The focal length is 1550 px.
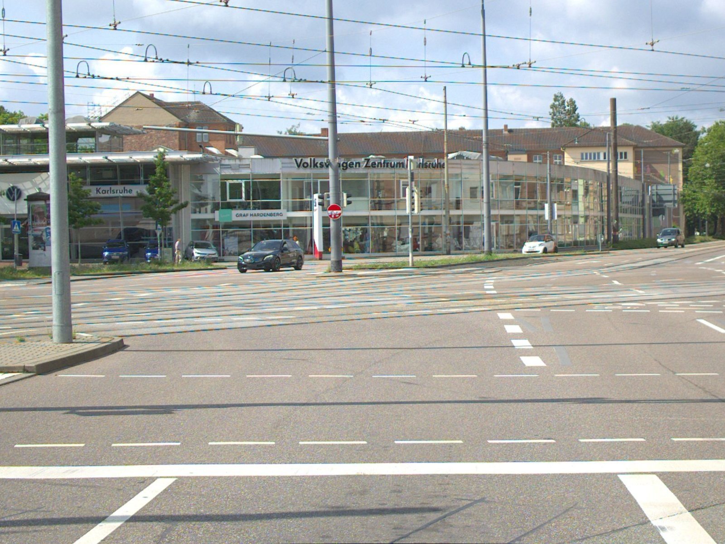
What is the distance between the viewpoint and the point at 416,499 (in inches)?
366

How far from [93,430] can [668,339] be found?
42.5 ft

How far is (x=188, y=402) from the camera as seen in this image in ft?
47.9

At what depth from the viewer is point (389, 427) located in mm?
12800

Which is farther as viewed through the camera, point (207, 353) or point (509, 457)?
point (207, 353)

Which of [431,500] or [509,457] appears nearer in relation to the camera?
[431,500]

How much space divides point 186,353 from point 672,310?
12.6 metres

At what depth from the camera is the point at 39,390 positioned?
15.7m

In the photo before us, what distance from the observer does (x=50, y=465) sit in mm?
10608

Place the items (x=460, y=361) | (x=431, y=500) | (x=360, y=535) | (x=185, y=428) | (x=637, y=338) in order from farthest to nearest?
(x=637, y=338), (x=460, y=361), (x=185, y=428), (x=431, y=500), (x=360, y=535)

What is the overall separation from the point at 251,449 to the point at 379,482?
1852 mm

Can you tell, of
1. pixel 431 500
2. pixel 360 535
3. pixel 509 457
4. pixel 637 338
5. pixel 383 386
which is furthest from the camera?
pixel 637 338

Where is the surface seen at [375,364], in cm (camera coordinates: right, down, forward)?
(16, 114, 1935)

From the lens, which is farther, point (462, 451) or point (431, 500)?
point (462, 451)

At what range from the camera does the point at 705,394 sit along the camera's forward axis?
15.7 m

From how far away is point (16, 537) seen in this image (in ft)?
26.5

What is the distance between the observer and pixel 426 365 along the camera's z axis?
19.3 meters

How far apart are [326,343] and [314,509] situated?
13784mm

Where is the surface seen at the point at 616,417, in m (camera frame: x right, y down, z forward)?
(2.21, 1.25, 13.45)

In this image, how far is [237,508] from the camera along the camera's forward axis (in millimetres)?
8852

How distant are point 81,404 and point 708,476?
6497mm

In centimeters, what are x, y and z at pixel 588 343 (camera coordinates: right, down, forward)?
(332, 105, 2277)

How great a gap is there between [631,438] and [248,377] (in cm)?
630
